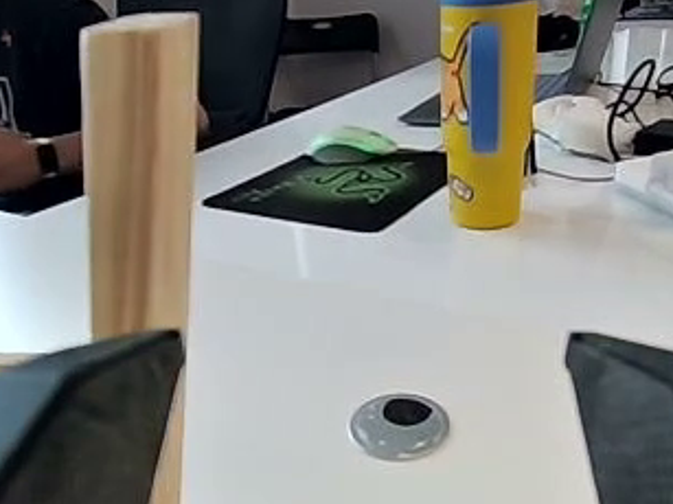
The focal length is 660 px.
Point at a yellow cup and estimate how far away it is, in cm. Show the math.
Position in the image: (487, 23)
Endpoints: (443, 105), (531, 105)
Span in the image = 531 - 443 = 88 px
True span ≈ 7.6 cm
Depth = focal length × true span / span in the image = 660 × 7.6 / 88 = 57.0 cm
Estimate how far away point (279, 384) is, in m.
0.434
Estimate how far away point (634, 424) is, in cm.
8.1
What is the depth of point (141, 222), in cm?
13.5
